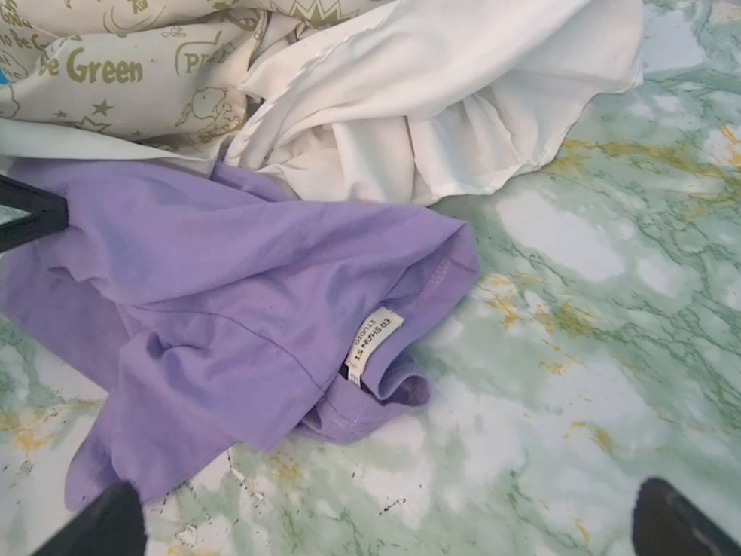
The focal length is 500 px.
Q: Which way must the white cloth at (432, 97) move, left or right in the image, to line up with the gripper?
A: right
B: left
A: B
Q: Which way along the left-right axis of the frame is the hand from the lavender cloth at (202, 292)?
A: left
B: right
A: B
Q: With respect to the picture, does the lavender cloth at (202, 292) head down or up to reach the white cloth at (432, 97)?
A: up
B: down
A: A
